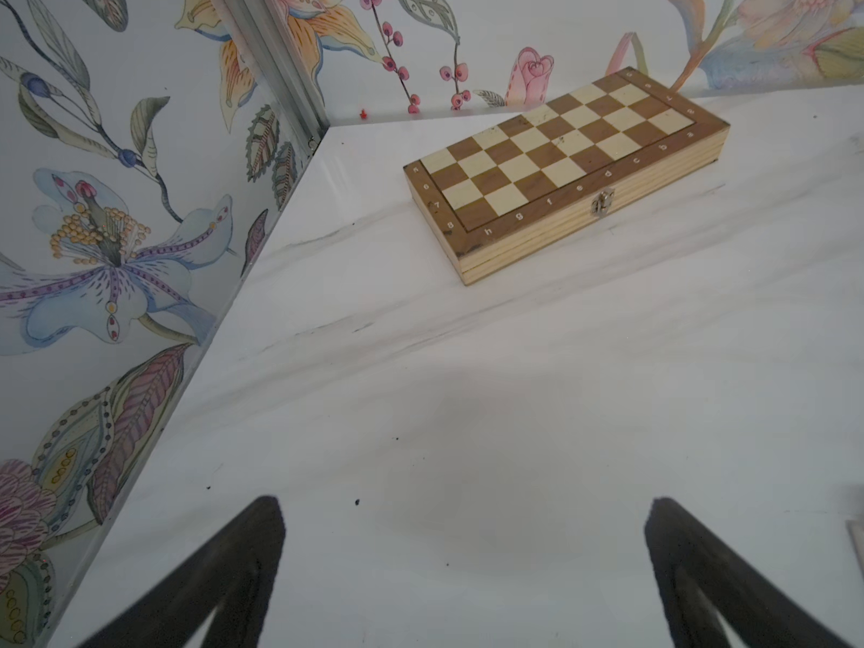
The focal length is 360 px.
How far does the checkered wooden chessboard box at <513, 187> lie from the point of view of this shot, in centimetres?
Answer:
approx. 27.9 cm
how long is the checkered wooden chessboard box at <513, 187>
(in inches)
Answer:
approx. 9.3 in
